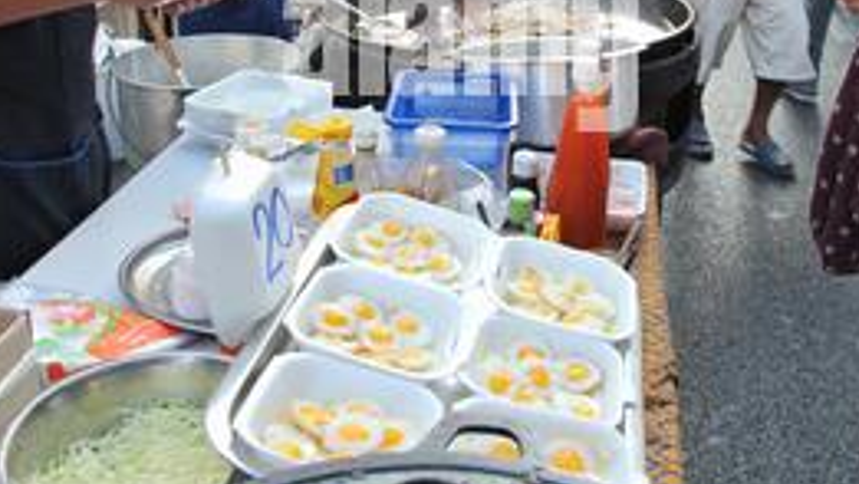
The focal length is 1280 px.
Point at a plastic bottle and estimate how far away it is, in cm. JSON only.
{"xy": [241, 245], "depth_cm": 130.7}
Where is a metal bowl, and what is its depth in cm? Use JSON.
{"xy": [93, 419], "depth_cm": 126.3}
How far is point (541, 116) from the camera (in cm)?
196.6
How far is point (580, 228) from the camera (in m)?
1.729
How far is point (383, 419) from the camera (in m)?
1.258
